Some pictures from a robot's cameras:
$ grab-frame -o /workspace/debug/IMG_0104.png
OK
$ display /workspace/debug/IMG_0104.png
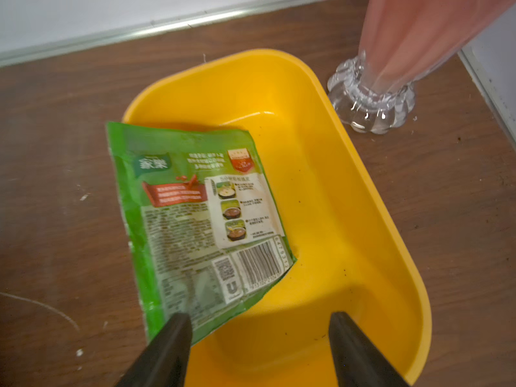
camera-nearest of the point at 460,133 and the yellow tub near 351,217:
yellow tub near 351,217
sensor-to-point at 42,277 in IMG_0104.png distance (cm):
19.6
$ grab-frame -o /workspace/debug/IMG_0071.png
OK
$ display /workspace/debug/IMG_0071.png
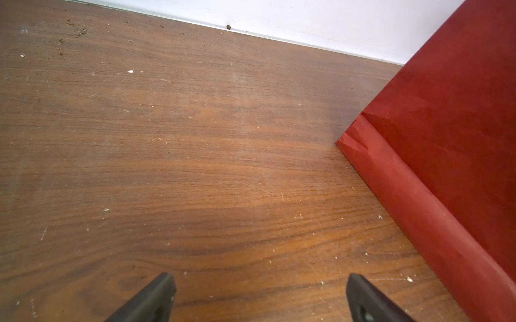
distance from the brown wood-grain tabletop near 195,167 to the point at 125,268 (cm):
9.5
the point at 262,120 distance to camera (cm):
24.2
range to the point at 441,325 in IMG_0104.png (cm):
19.4
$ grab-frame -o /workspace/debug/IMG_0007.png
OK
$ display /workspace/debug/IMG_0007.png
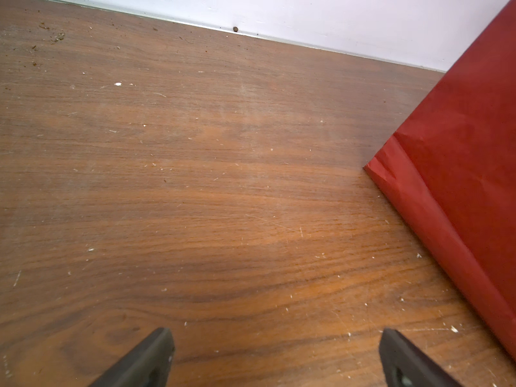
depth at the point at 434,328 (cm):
17.1
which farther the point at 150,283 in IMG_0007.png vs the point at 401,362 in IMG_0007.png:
point at 150,283 in IMG_0007.png
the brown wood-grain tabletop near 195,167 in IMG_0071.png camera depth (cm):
18.8
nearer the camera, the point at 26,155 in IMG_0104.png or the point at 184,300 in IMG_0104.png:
point at 184,300 in IMG_0104.png
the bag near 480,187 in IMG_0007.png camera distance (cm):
15.0
